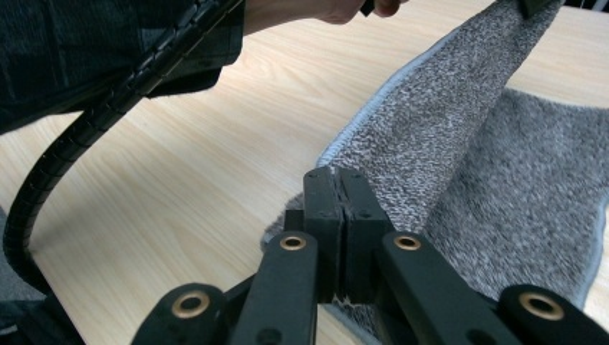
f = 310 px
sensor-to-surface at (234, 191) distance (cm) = 22.0
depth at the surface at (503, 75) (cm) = 19.6
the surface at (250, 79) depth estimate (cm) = 31.7
